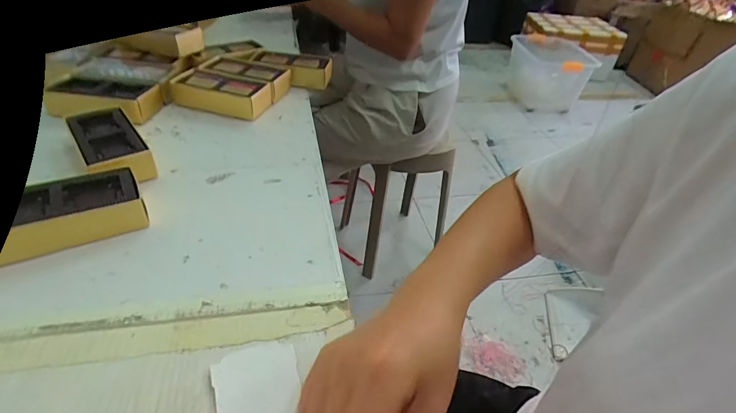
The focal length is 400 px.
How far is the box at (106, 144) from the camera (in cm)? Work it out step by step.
Edge pixels: (107, 108), (140, 182)
Actual span ≈ 8.3 cm
Span in the image = √((140 − 107)² + (182 − 108)²) = 81 px
Depth = focal length × actual span / span in the image = 400 × 8.3 / 81 = 41.0 cm
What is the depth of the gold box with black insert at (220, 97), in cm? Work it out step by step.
Edge pixels: (169, 83), (272, 104)
Actual span ≈ 14.0 cm
Span in the image = √((272 − 169)² + (104 − 83)²) = 105 px
Depth = focal length × actual span / span in the image = 400 × 14.0 / 105 = 53.3 cm
